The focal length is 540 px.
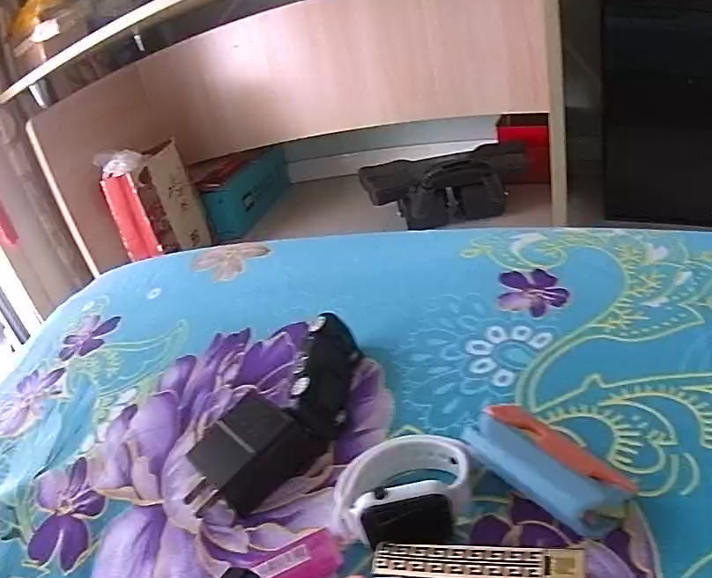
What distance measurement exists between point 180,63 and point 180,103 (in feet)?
0.425

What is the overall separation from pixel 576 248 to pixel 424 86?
1125mm

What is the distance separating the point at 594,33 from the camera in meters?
1.213

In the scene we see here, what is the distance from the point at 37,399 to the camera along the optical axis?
384mm

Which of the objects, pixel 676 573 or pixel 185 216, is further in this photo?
pixel 185 216

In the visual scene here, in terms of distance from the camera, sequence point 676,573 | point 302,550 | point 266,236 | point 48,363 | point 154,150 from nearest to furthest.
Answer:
point 676,573 → point 302,550 → point 48,363 → point 154,150 → point 266,236

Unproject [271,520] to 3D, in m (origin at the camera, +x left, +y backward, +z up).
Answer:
(0.044, -0.239, -0.106)

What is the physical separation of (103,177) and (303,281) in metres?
1.171

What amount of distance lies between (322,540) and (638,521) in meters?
0.135

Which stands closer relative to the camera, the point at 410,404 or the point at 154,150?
the point at 410,404

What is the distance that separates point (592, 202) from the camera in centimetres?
125.9

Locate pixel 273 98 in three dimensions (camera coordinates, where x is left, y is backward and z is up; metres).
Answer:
(0.255, -1.486, 0.550)

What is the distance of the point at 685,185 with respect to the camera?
3.488 ft

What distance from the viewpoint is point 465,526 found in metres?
0.208

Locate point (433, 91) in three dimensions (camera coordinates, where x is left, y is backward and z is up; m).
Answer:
(-0.172, -1.340, 0.520)

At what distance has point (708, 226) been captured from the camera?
1082 millimetres

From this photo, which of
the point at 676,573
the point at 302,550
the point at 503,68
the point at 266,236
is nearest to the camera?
the point at 676,573

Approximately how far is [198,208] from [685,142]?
124.9 cm

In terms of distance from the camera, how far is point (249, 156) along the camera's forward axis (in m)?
1.645

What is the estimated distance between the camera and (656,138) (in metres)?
1.040

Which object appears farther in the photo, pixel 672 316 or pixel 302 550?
pixel 672 316

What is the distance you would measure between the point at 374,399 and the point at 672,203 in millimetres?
1110

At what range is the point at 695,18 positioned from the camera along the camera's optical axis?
85.6cm
